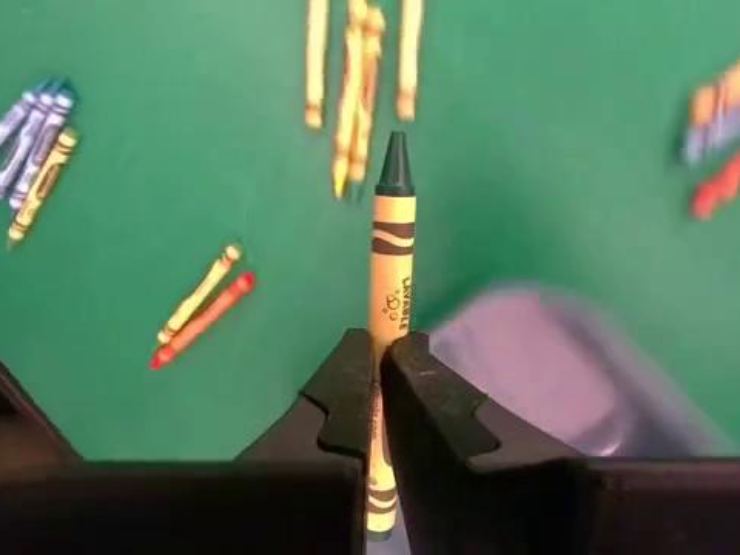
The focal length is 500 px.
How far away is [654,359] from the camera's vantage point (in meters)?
0.257

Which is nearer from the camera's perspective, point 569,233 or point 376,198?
point 376,198

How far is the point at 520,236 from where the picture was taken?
10.00 inches

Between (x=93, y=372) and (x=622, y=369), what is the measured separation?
1.033 ft

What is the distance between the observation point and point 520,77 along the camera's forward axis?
0.777ft

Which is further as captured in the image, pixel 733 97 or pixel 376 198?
pixel 733 97

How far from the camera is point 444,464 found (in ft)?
0.223

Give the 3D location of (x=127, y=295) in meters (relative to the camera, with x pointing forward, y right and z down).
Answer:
(0.302, -0.151, 0.011)

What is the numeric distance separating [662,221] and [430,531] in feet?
0.714

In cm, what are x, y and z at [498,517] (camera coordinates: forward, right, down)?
(5.4, 1.3, 2.5)

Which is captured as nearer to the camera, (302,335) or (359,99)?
(359,99)

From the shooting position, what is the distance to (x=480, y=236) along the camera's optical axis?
0.844 feet

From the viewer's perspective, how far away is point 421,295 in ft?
0.884

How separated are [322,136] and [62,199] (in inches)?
6.69

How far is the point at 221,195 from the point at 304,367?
0.359 feet

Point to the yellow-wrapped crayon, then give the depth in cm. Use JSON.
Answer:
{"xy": [390, 264], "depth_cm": 9.7}

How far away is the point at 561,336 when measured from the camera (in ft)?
0.850

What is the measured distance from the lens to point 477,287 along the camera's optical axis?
263 mm
